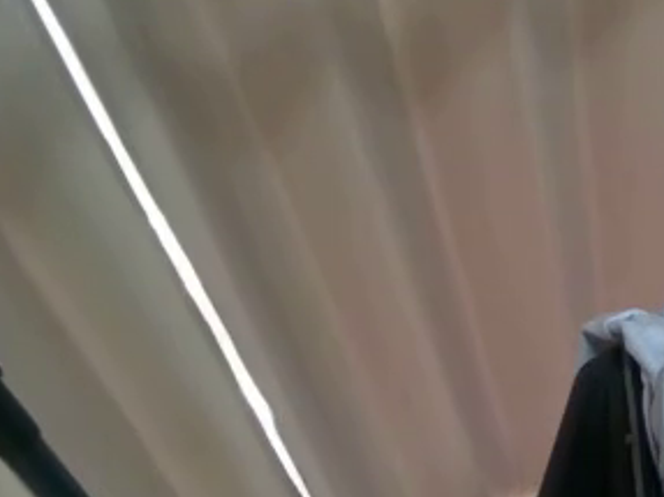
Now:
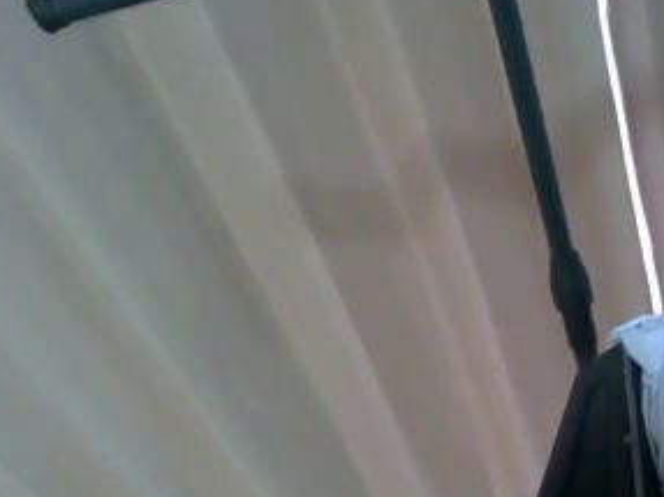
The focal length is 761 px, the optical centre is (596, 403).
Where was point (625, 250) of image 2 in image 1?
[156, 270]
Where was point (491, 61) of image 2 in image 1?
out of view
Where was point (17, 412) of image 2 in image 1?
out of view
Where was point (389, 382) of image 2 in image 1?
out of view
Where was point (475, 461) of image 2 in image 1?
out of view
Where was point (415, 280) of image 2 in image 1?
out of view
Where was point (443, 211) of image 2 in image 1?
out of view
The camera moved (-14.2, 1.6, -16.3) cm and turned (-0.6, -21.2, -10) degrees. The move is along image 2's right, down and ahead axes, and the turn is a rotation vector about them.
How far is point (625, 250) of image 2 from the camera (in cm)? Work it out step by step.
In image 1: (156, 270)
Lens distortion: small
Without the rotation = (156, 270) rotated by (0.6, 21.2, 10) degrees = (502, 235)
Disparity in x = 502 - 625 = -123 px
Pixels from centre = 502 - 596 = -94 px
Depth = (focal length × move right - pixels from centre × move ahead) / disparity = (761 × (-14.2) - (-94) × (-16.3)) / (-123) = (-10806.2 - 1532.2) / (-123) = -12338.4 / (-123) = 100.3 cm
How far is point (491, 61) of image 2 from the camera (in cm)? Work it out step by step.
In image 1: out of view, so can't triangulate
Depth ≈ 84.3 cm
